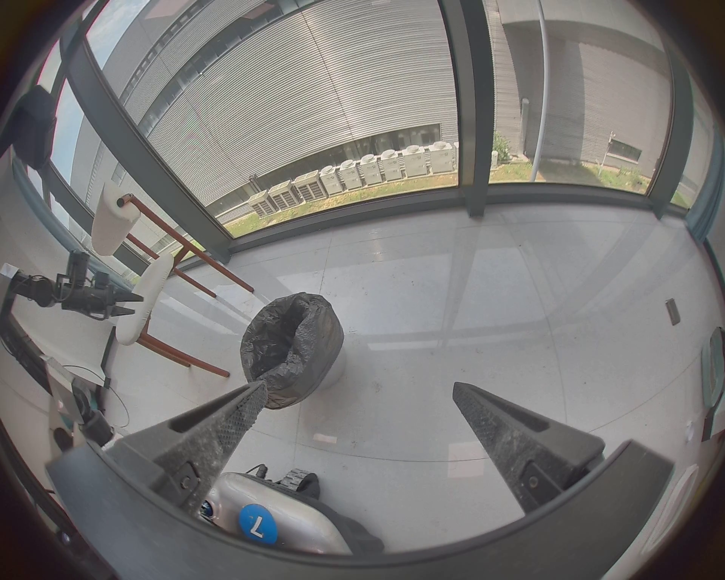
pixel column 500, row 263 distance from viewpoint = 0.601 m
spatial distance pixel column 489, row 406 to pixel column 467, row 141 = 0.841 m
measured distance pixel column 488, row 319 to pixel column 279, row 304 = 0.603 m
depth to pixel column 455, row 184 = 0.769 m
